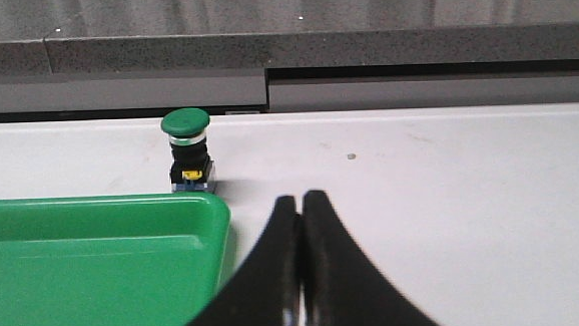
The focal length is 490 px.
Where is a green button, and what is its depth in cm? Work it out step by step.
Location: (184, 122)
Edges: (161, 122), (208, 122)
Size in pixels = 208 − 161 = 47 px
Physical size ≈ 3.7 cm
Distance = focal length × physical size ÷ size in pixels = 490 × 3.7 ÷ 47 = 38.6 cm
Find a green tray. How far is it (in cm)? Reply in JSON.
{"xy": [106, 270], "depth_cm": 35.7}
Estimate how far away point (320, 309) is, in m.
0.071
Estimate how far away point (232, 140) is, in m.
0.513
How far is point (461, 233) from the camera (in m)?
0.380
